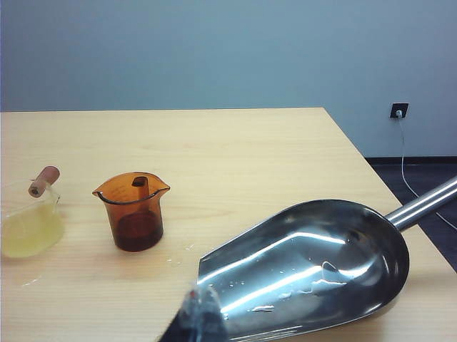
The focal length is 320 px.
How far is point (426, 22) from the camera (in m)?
1.696
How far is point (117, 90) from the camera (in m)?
1.789
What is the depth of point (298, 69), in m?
1.787
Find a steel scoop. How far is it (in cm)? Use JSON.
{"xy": [314, 263], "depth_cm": 27.5}
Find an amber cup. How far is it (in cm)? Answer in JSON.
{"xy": [133, 211], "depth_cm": 29.8}
